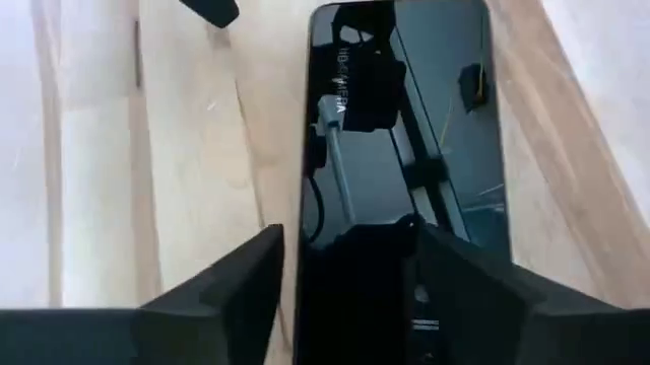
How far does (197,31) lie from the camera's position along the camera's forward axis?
0.500ft

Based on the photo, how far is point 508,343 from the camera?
0.06 m

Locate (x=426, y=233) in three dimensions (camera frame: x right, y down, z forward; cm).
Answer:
(3.1, 1.5, 9.9)

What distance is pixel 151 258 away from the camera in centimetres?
13.1

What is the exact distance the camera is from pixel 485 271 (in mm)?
71

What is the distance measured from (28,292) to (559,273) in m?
0.21

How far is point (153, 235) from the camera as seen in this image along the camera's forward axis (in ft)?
0.43

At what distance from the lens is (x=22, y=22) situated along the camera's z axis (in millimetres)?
167

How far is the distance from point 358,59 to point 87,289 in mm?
144

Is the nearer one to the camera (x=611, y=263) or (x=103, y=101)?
(x=611, y=263)

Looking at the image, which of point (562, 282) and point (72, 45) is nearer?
point (562, 282)

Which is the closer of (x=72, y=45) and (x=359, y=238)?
(x=359, y=238)

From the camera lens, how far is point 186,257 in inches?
5.08

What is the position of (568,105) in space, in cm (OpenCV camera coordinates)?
(9.4, -3.0, 12.5)

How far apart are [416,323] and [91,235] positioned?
0.439 ft

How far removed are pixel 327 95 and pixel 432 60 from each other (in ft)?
0.14

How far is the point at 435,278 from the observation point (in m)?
0.09

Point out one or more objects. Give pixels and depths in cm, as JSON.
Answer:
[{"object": "smartphone", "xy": [400, 152], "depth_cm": 12.3}]
